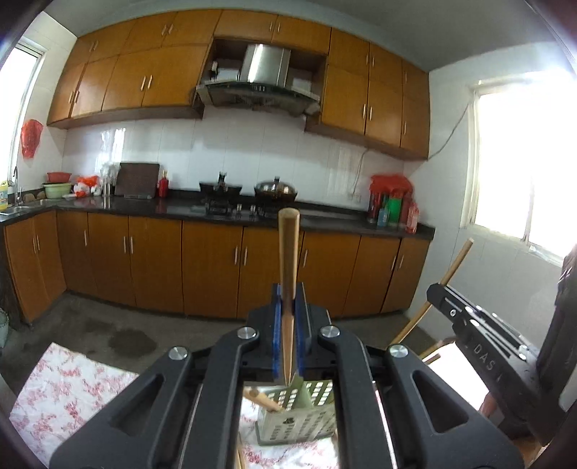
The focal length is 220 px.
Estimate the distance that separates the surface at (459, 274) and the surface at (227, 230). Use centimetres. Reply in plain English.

distance from the surface at (459, 274) to the surface at (227, 230) is roughly 171.4 centimetres

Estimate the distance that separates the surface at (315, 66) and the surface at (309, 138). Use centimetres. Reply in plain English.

distance from the surface at (315, 66) to the surface at (309, 138) is roughly 68.9 centimetres

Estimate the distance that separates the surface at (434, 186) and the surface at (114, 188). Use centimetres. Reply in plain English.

distance from the surface at (434, 186) to the surface at (114, 188) is roughly 284.0 centimetres

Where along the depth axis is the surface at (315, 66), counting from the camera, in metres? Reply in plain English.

The camera is separated from the surface at (315, 66) by 1.519 metres.

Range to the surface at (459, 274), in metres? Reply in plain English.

The camera is separated from the surface at (459, 274) by 1.312 metres.

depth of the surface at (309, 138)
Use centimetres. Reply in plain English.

Along the camera's viewing axis, the surface at (309, 138) is 180.5 centimetres out.

